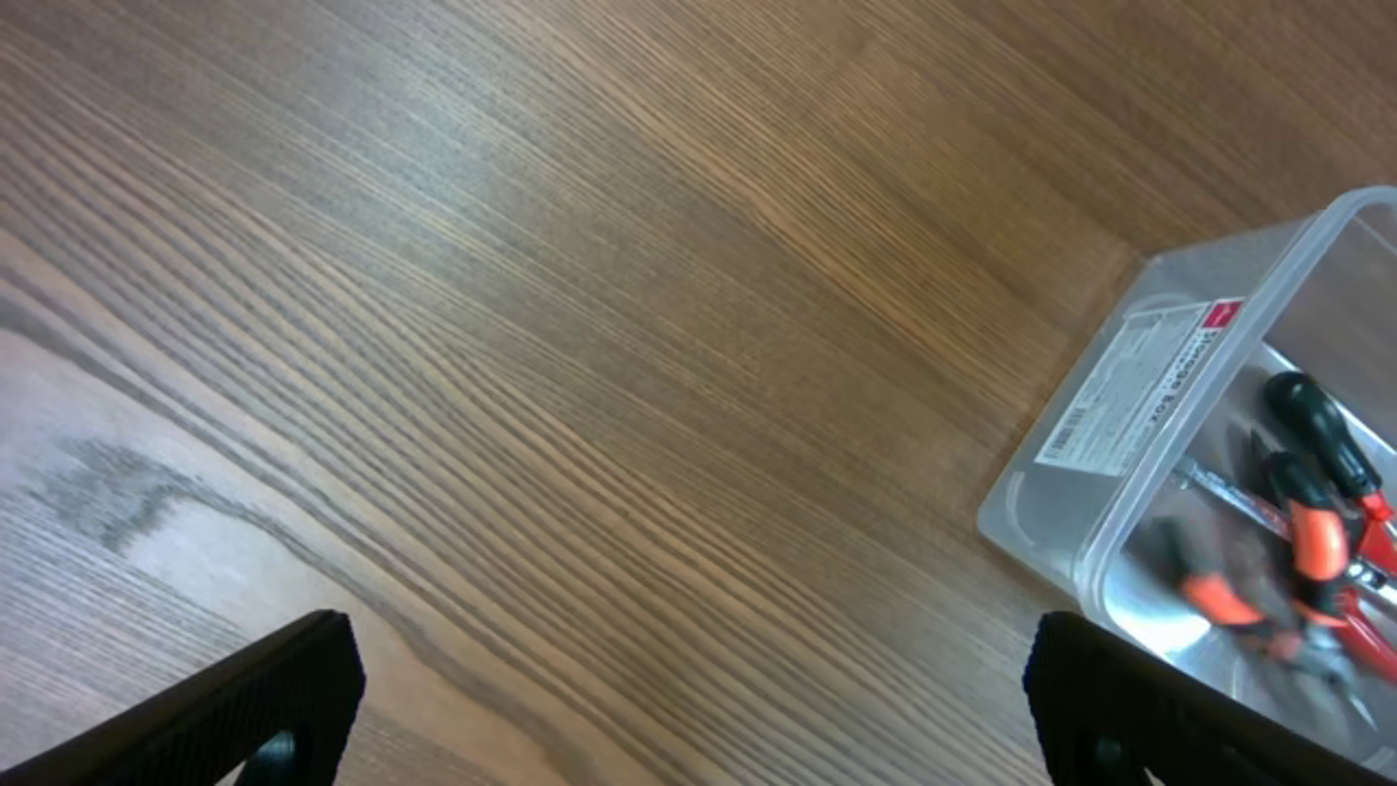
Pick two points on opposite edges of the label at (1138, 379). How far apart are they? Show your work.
True size ≈ 7.7 cm
Opposite edges: (1076, 469), (1189, 306)
Size in the image = √((1189 - 1076)² + (469 - 306)²) = 198 px
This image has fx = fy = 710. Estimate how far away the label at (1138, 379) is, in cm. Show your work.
Distance = focal length · true size / size in the image = 710 · 7.7 / 198 = 27.6 cm
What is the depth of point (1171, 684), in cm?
7.0
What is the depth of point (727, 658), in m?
0.325
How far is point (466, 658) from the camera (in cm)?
31.1
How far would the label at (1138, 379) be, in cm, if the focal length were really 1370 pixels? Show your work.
Distance = focal length · true size / size in the image = 1370 · 7.7 / 198 = 53.3 cm
